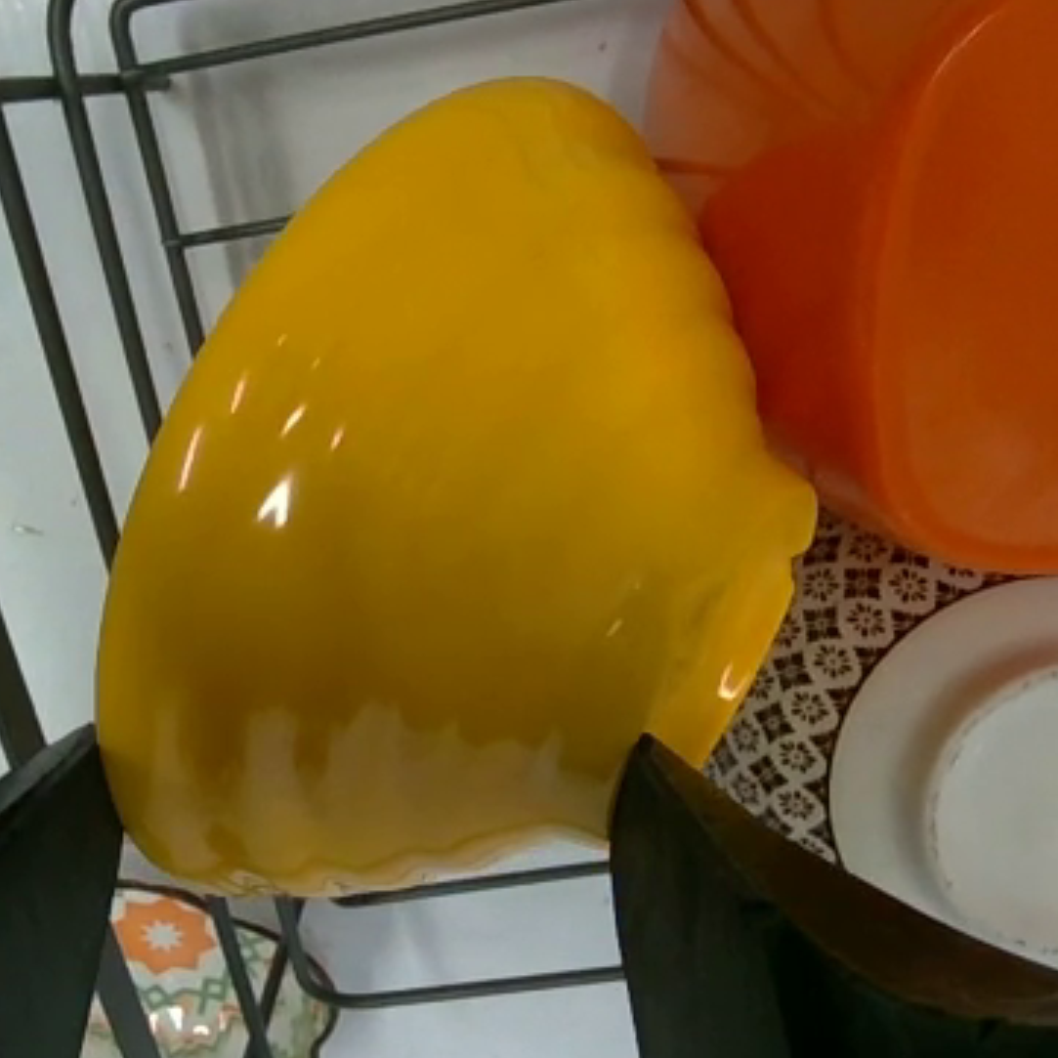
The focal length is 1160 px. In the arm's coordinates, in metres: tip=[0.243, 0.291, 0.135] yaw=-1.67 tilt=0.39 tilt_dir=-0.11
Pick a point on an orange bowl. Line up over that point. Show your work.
Orange bowl: at (989, 159)
Going straight down, the gripper lands at: (362, 752)
Gap right in the image ≈ 0.074 m
Gap up in the image ≈ 0.070 m
Image right, in the arm's axes = (cos(yaw), sin(yaw)) = (cos(-1.67), sin(-1.67)) = (-0.099, -0.995)
Image up, in the arm's axes = (-sin(yaw), cos(yaw)) = (0.995, -0.099)
Move = gap right * image right + gap up * image up = 0.074 * (-0.099, -0.995) + 0.070 * (0.995, -0.099) = (0.062, -0.081) m
New position = tip + move = (0.243, 0.291) + (0.062, -0.081) = (0.305, 0.210) m
Distance to move = sqrt(0.062^2 + (-0.081)^2) = 0.102 m
Lined up to begin with (within 0.02 m)? 0.102 >= 0.02, so no
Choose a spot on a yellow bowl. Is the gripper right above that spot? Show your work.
Yellow bowl: at (470, 529)
Going straight down, the gripper lands at: (362, 752)
Gap right in the image ≈ 0.014 m
Gap up in the image ≈ 0.034 m
Image right, in the arm's axes = (cos(yaw), sin(yaw)) = (cos(-1.67), sin(-1.67)) = (-0.099, -0.995)
Image up, in the arm's axes = (-sin(yaw), cos(yaw)) = (0.995, -0.099)
Move = gap right * image right + gap up * image up = 0.014 * (-0.099, -0.995) + 0.034 * (0.995, -0.099) = (0.032, -0.017) m
New position = tip + move = (0.243, 0.291) + (0.032, -0.017) = (0.275, 0.274) m
Distance to move = sqrt(0.032^2 + (-0.017)^2) = 0.036 m
Lined up (within 0.02 m)? 0.036 >= 0.02, so no
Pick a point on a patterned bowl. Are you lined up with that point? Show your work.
Patterned bowl: at (168, 939)
Going straight down, the gripper lands at: (362, 752)
Gap right in the image ≈ -0.062 m
Gap up in the image ≈ -0.146 m
Image right, in the arm's axes = (cos(yaw), sin(yaw)) = (cos(-1.67), sin(-1.67)) = (-0.099, -0.995)
Image up, in the arm's axes = (-sin(yaw), cos(yaw)) = (0.995, -0.099)
Move = gap right * image right + gap up * image up = -0.062 * (-0.099, -0.995) + (-0.146) * (0.995, -0.099) = (-0.139, 0.076) m
New position = tip + move = (0.243, 0.291) + (-0.139, 0.076) = (0.104, 0.367) m
Distance to move = sqrt((-0.139)^2 + 0.076^2) = 0.158 m
Lined up (within 0.02 m)? 0.158 >= 0.02, so no
